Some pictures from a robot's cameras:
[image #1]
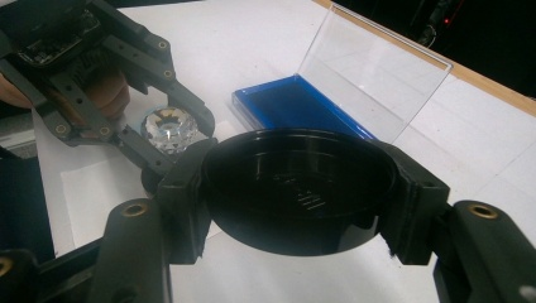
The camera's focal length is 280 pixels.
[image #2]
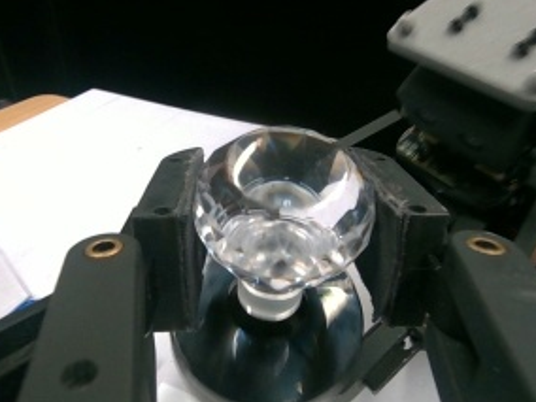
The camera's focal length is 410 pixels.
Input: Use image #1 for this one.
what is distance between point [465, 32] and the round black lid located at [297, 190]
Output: Just about 2.00 meters.
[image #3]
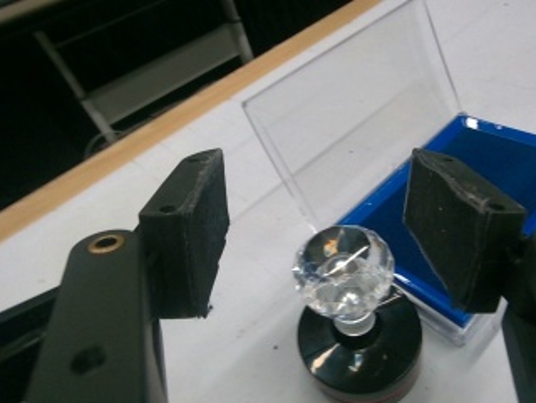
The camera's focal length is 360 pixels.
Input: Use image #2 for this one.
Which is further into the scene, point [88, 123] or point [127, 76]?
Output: Point [127, 76], it's more distant.
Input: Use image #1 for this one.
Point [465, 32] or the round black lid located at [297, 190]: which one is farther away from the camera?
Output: Point [465, 32] is the more distant one.
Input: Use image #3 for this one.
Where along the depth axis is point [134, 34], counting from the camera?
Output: Its depth is about 1.54 meters.
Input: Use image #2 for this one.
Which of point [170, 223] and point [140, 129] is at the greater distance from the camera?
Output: Looks like point [140, 129].
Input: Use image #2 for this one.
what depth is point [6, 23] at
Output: It's about 1.26 meters away.
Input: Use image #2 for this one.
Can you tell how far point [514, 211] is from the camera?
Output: Around 0.17 meters.
